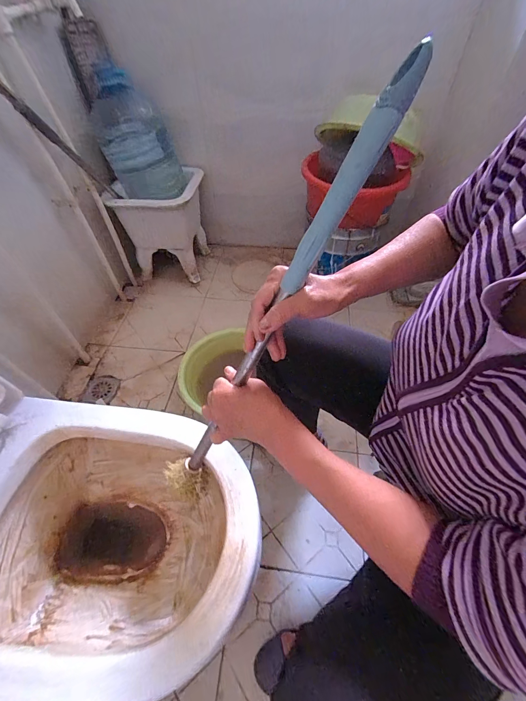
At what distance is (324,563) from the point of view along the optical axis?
2.316 ft

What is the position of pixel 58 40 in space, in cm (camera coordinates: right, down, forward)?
(-54.7, -82.9, 81.2)

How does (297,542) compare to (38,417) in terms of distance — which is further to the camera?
(297,542)

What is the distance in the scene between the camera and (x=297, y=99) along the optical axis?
40.68 inches

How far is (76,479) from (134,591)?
216mm

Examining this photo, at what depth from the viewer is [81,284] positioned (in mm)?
1052

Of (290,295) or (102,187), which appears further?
(102,187)

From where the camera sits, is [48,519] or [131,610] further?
[48,519]

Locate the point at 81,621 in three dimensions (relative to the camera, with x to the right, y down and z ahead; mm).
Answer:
(-271, 404, 453)

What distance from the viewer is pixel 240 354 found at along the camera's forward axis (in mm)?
987

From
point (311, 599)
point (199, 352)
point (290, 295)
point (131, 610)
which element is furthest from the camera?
point (199, 352)

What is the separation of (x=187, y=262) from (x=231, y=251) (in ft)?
0.78

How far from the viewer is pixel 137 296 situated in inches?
49.66

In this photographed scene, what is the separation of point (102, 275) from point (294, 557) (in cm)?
110.0

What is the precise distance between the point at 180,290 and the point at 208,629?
1.12m

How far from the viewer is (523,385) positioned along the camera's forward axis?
0.641ft

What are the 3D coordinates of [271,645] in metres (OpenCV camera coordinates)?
(0.017, 0.591, 0.608)

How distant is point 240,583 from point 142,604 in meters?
0.22

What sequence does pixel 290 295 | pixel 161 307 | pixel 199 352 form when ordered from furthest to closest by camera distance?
pixel 161 307, pixel 199 352, pixel 290 295

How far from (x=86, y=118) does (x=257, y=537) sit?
1.25 m

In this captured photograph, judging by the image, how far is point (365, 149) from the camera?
0.842 ft

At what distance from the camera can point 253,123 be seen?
1.07 metres

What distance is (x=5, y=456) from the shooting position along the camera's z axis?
47.5cm
